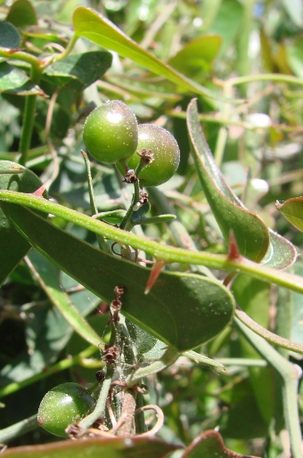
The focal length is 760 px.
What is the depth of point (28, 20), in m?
0.127
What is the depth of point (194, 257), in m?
0.080
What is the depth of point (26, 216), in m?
0.090
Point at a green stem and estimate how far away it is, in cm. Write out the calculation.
Location: (28, 115)
Endpoints: (22, 165), (38, 61)
Apparent size = √((38 − 22)² + (165 − 61)²) = 105 px
True size ≈ 1.6 cm
Depth = focal length × true size ÷ apparent size = 760 × 1.6 ÷ 105 = 11.6 cm
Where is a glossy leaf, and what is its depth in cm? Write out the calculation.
Location: (225, 196)
Endpoints: (187, 110), (258, 260)
Apparent size = √((258 − 187)² + (260 − 110)²) = 166 px
True size ≈ 2.0 cm
Depth = focal length × true size ÷ apparent size = 760 × 2.0 ÷ 166 = 9.2 cm
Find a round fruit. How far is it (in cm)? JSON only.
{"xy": [110, 132], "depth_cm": 9.1}
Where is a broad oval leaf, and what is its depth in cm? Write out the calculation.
Location: (130, 49)
Endpoints: (73, 15), (235, 101)
Apparent size = √((235 − 73)² + (101 − 15)²) = 183 px
True size ≈ 2.6 cm
Depth = focal length × true size ÷ apparent size = 760 × 2.6 ÷ 183 = 10.8 cm
